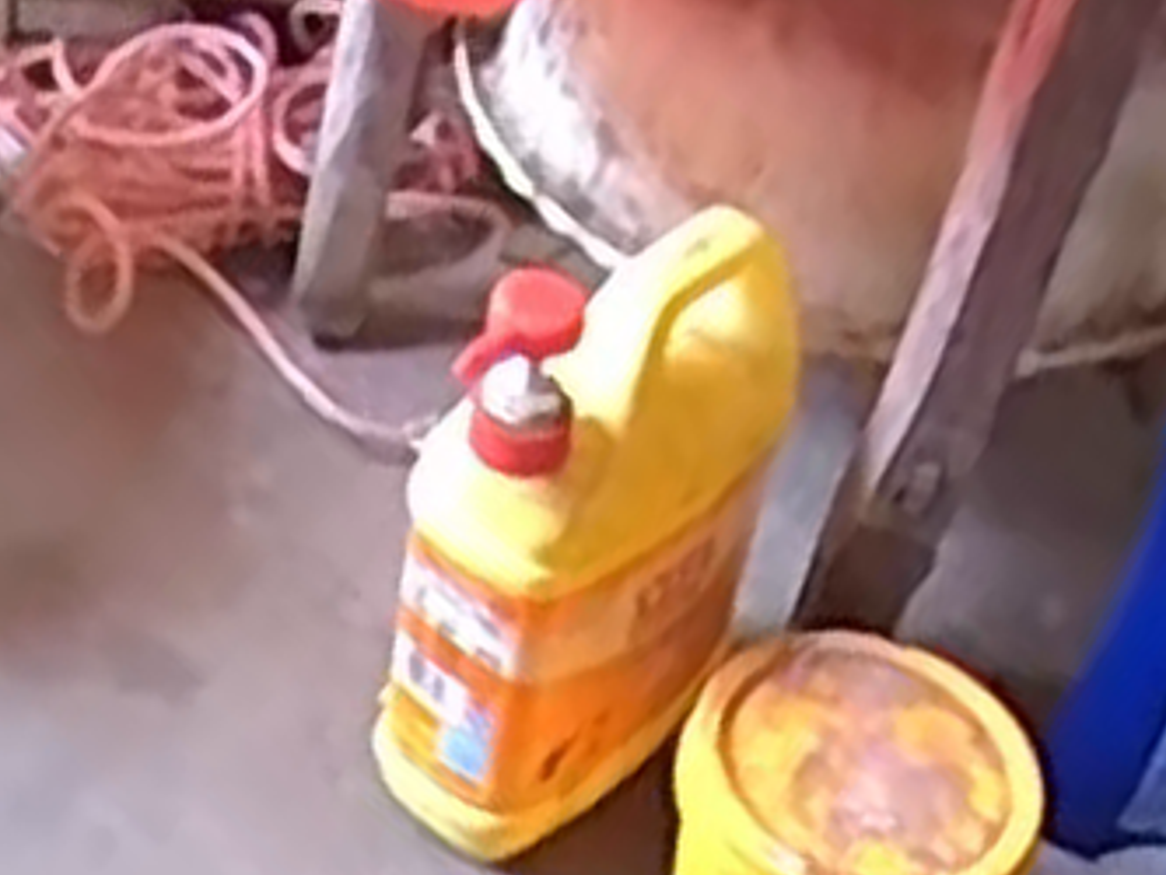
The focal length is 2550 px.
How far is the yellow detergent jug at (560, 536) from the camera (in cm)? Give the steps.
Endpoints: (700, 213), (510, 864)
Real size ≈ 23.0 cm
Size in pixels = √((700 − 510)² + (864 − 213)²) = 678 px
Depth = focal length × real size ÷ size in pixels = 2550 × 23.0 ÷ 678 = 86.5 cm
